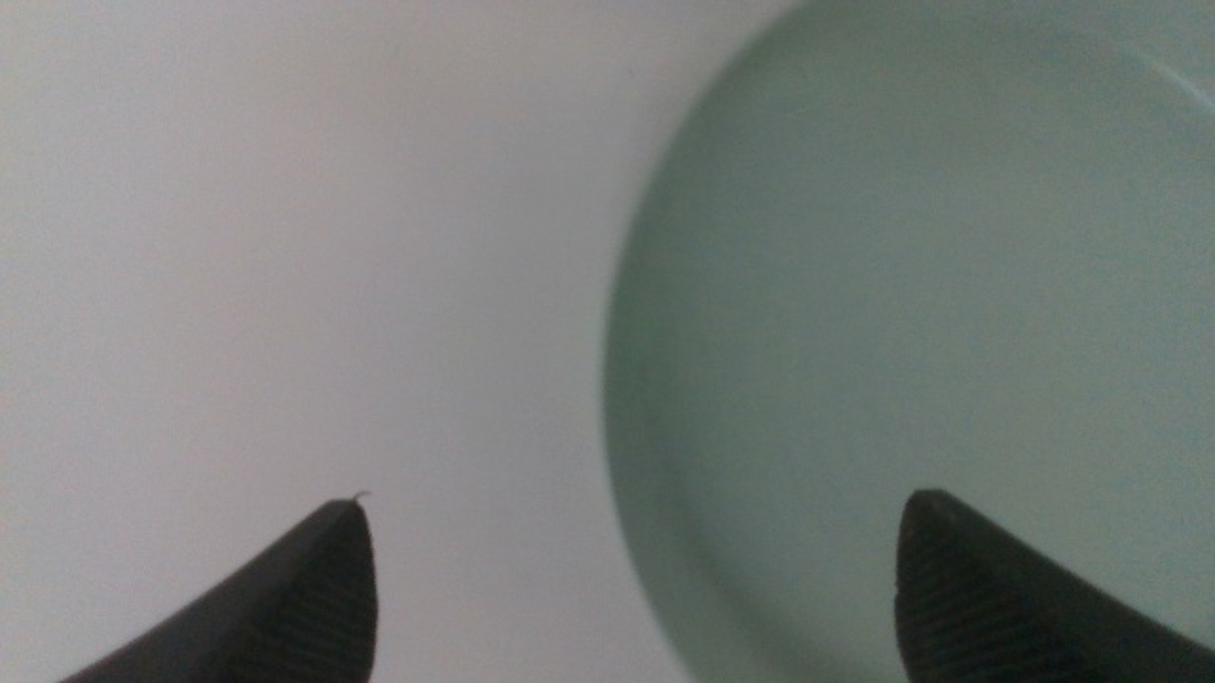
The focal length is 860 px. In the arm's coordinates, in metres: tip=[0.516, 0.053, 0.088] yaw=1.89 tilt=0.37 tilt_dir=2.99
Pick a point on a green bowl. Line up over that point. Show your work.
Green bowl: at (929, 285)
Spot straight below the gripper: (574, 476)
Gap right in the image ≈ 0.081 m
Gap up in the image ≈ 0.038 m
Image right, in the arm's axes = (cos(yaw), sin(yaw)) = (cos(1.89), sin(1.89)) = (-0.314, 0.949)
Image up, in the arm's axes = (-sin(yaw), cos(yaw)) = (-0.949, -0.314)
Move = gap right · image right + gap up · image up = 0.081 · (-0.314, 0.949) + 0.038 · (-0.949, -0.314) = (-0.061, 0.065) m
Target = tip + move = (0.516, 0.053) + (-0.061, 0.065) = (0.455, 0.118) m
Distance to move = √((-0.061)² + 0.065²) = 0.089 m
Lined up already (within 0.02 m)? 0.089 ≥ 0.02, so no
